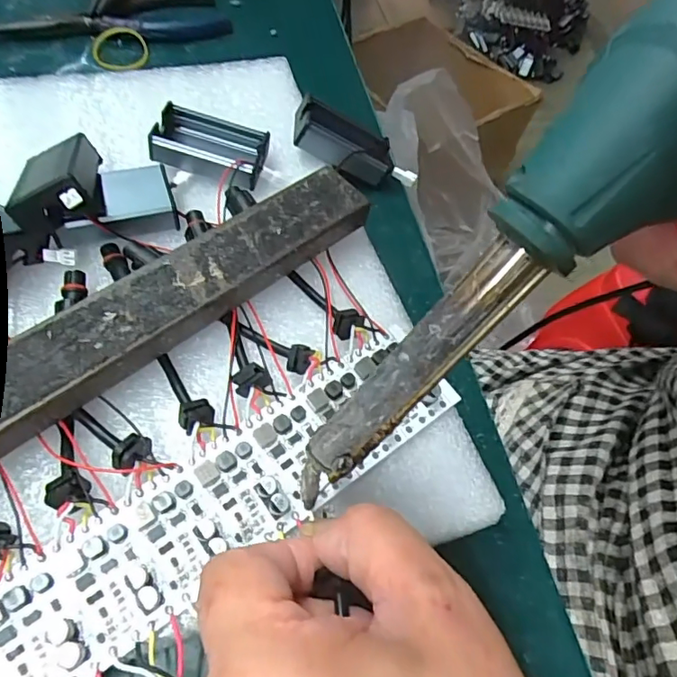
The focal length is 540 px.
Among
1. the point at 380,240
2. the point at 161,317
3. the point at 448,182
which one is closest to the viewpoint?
the point at 161,317

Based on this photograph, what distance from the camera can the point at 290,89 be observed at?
29.7 cm

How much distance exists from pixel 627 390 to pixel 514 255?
0.178 m

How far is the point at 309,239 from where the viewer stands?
0.225 metres

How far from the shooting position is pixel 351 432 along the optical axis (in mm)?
155

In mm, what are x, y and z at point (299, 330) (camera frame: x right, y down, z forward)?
(-17, -3, 227)

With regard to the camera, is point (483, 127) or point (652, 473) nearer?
point (652, 473)

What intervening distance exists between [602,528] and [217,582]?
0.550 feet

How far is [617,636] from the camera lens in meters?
0.201

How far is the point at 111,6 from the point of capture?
33.0cm

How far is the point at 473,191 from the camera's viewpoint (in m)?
0.897

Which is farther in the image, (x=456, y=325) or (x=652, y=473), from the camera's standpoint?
(x=652, y=473)

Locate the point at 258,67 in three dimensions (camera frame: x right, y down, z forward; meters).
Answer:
(-0.045, -0.153, 0.303)

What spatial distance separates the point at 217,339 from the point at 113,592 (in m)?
0.097

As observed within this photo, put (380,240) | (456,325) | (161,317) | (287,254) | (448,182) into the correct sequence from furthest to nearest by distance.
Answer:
(448,182), (380,240), (287,254), (161,317), (456,325)

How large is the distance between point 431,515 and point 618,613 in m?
0.084

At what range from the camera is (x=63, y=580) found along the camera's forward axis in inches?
6.40

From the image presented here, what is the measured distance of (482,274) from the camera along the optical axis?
14.2cm

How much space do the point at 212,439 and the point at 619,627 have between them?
0.547 ft

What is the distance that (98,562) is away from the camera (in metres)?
0.166

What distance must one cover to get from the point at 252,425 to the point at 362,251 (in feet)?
0.329

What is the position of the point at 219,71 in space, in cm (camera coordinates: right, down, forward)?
(-6.6, -14.7, 29.6)

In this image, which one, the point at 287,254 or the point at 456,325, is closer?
the point at 456,325
